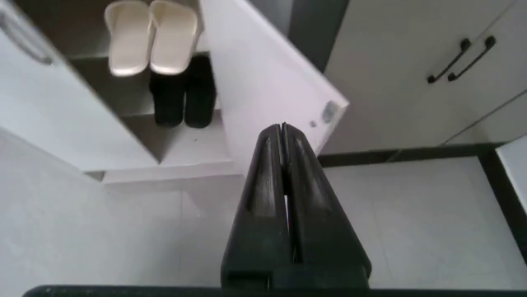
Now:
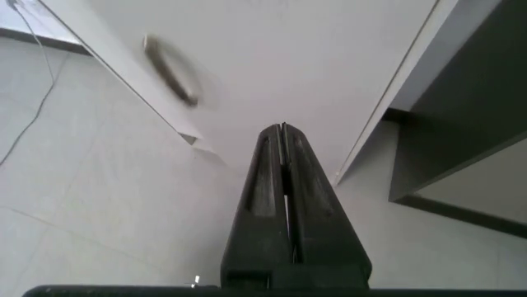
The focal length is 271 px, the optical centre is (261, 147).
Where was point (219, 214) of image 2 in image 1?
[147, 236]
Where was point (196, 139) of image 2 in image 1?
[105, 173]
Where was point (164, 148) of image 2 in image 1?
[71, 194]
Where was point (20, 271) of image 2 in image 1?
out of view
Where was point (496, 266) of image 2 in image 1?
[371, 193]
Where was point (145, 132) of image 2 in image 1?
[44, 184]
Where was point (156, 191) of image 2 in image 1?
[74, 238]
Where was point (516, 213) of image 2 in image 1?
[362, 147]
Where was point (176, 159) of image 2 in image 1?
[88, 200]
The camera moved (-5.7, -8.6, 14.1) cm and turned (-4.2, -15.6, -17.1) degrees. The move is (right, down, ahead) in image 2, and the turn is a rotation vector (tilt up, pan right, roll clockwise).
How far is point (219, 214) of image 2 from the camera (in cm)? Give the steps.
Match in image 1: (147, 236)
Lens distortion: small
With the camera's turn undone = (147, 236) rotated by (4.2, 15.6, 17.1) degrees = (211, 185)
Shift in y = 185 − 214 = -29 px
Pixels from centre = 185 − 147 = 38 px
Depth = (focal length × move down − pixels from centre × move ahead) / shift = (271 × (-8.6) − 38 × 14.1) / (-29) = (-2330.6 − 535.8) / (-29) = -2866.4 / (-29) = 98.8 cm
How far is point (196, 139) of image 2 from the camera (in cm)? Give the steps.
Match in image 1: (105, 173)
Lens distortion: small
With the camera's turn undone = (105, 173) rotated by (4.2, 15.6, 17.1) degrees = (193, 120)
Shift in y = 120 − 139 = -19 px
Pixels from centre = 120 − 147 = -27 px
Depth = (focal length × move down − pixels from centre × move ahead) / shift = (271 × (-8.6) − (-27) × 14.1) / (-19) = (-2330.6 − (-380.7)) / (-19) = -1949.9 / (-19) = 102.6 cm
